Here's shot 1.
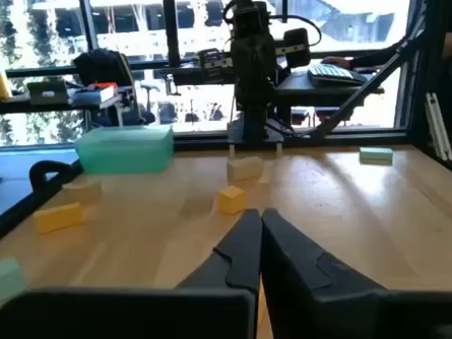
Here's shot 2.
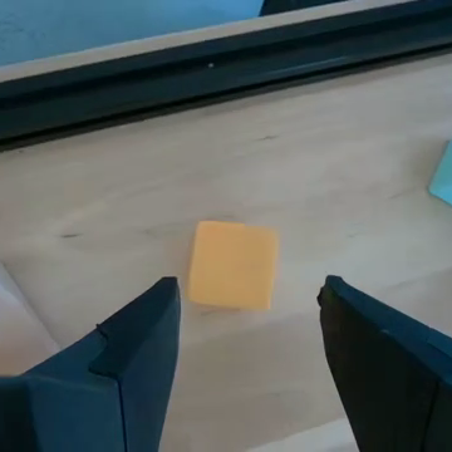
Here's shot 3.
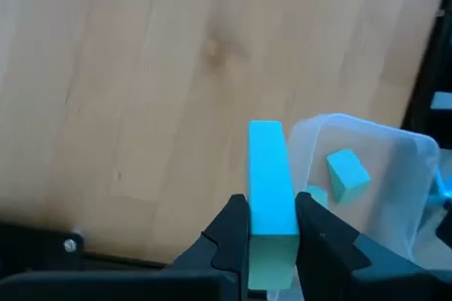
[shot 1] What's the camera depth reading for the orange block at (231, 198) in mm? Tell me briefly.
Around 480 mm.
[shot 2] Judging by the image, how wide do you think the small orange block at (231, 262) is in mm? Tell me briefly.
About 31 mm across.
